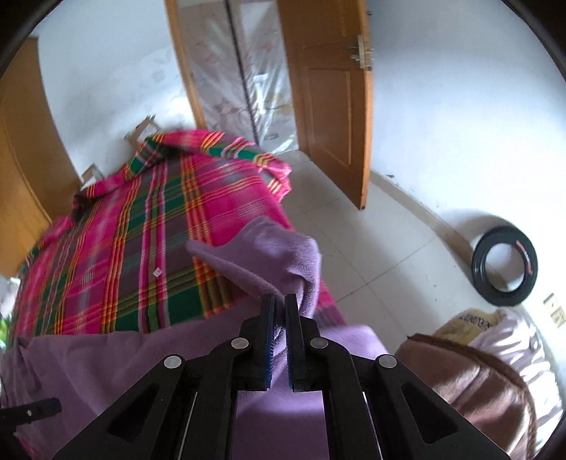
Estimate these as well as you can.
**The spot at (192, 123) is how far from the camera, in centimetres?**
120 centimetres.

**Is the spot at (150, 107) less than 50 centimetres from the camera?**
No.

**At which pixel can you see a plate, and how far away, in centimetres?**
Not found.

**What's the depth of the plaid bedcover at (149, 241) in this frame, in centimetres?**
26 centimetres.

**Do you have the open wooden door in sight?**
Yes.

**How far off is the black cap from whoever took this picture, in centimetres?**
No black cap in this image.

